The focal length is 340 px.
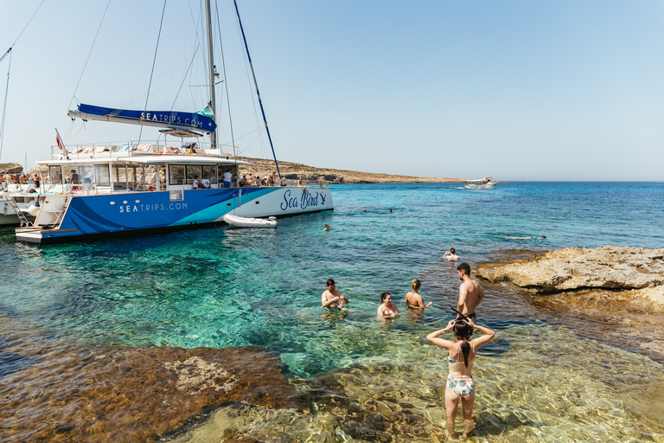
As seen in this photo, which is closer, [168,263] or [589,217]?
[168,263]

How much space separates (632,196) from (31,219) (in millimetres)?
106104

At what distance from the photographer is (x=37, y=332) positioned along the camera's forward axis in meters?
7.85

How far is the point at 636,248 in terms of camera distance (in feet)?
48.0

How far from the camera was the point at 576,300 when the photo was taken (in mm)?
9852

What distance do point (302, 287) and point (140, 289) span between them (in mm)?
5349

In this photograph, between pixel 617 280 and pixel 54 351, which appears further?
pixel 617 280

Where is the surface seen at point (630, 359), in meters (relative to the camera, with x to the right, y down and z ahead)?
(5.76, 2.66, 6.47)

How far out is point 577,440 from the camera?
179 inches

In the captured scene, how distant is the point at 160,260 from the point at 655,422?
52.5ft

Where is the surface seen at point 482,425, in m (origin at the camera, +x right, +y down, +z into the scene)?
(2.17, 2.93, 4.83)

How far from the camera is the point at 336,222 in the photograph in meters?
28.0

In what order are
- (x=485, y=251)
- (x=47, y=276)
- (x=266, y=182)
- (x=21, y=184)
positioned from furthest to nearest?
(x=266, y=182), (x=21, y=184), (x=485, y=251), (x=47, y=276)

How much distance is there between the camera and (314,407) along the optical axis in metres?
5.26

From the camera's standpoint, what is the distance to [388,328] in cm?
815

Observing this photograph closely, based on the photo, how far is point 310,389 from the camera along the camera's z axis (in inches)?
226

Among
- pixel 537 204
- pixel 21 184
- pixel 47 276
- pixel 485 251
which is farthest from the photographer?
pixel 537 204

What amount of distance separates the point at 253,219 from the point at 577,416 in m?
21.9

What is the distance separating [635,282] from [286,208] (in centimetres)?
2366

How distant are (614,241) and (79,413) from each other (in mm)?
26629

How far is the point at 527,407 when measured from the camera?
17.1ft

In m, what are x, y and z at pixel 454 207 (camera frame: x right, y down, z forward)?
(16.29, -1.90, 44.69)

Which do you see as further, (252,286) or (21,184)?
(21,184)
